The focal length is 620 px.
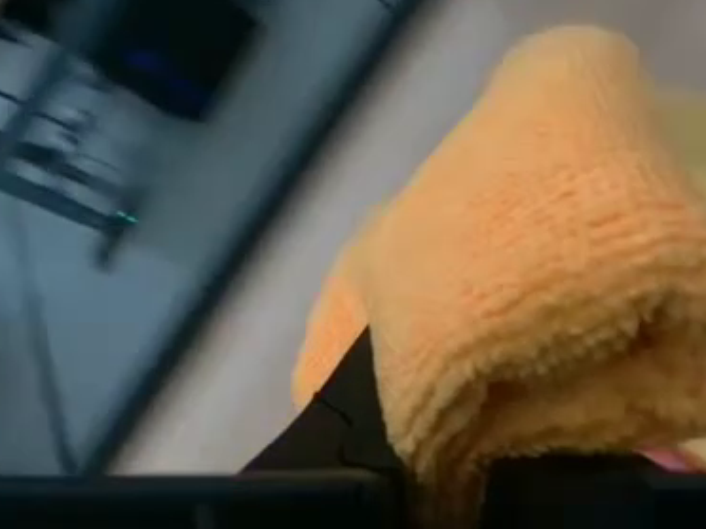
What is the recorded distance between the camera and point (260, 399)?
0.375 meters

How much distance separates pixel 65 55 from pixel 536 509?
8.415 ft

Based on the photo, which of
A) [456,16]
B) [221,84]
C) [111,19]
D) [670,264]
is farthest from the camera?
[221,84]

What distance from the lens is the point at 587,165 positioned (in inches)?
2.85

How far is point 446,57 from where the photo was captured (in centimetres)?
37.2

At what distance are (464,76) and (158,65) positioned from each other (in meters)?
2.089

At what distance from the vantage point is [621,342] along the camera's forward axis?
6.5cm

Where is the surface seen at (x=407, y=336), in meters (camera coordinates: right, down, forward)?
(0.006, 0.008, 0.072)

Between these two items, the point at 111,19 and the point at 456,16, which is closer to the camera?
the point at 456,16

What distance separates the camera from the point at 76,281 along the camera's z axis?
282.5 centimetres

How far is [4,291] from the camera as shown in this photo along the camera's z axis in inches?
128.50

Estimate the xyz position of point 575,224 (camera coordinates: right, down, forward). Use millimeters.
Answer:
(24, -4, 66)

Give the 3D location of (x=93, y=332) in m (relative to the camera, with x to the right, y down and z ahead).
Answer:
(-1.082, 0.284, 2.575)

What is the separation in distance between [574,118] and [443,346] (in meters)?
0.038

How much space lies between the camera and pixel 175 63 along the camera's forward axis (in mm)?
2225

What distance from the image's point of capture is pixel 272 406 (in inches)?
14.41

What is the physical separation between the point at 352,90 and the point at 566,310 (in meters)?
0.379

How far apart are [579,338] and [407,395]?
0.063 feet

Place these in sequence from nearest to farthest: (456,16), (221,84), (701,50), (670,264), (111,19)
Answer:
1. (670,264)
2. (701,50)
3. (456,16)
4. (111,19)
5. (221,84)

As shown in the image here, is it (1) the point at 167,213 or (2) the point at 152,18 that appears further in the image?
(1) the point at 167,213

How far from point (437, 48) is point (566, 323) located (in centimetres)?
34.9

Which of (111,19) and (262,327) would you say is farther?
(111,19)

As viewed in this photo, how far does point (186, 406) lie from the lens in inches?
16.52
